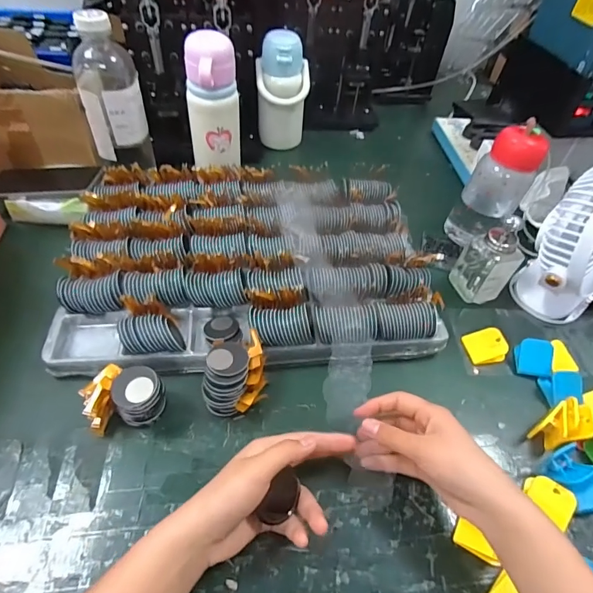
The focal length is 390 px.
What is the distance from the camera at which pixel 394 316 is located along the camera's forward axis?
448 millimetres

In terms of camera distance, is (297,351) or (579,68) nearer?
(297,351)

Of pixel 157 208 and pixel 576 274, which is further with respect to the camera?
pixel 157 208

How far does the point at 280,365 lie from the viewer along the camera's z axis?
16.84 inches

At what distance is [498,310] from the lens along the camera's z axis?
0.536m

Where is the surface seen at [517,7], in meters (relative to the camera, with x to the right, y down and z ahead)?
(0.413, -0.540, 0.726)

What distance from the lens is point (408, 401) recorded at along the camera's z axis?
363 mm

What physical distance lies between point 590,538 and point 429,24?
0.902 m

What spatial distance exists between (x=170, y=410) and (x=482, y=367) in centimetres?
36.3

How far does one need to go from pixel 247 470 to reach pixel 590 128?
0.651 metres

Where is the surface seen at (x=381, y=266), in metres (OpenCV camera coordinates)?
(0.104, -0.037, 0.475)

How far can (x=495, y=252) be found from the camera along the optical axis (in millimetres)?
488

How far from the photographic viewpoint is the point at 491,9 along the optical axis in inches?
32.89

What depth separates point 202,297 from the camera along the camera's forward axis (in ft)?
1.489

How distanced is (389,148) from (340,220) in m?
0.378

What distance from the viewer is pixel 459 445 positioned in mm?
314

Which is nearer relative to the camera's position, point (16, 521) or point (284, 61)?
point (16, 521)

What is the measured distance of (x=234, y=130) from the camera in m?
0.588

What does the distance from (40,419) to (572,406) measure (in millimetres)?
542

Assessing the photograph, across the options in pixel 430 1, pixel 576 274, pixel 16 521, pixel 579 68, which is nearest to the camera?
pixel 16 521

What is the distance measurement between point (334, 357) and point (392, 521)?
0.156 metres

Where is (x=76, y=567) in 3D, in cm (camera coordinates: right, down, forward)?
(-17.9, 22.1, 31.6)

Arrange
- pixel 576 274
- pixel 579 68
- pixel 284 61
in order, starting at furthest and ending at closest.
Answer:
1. pixel 284 61
2. pixel 579 68
3. pixel 576 274
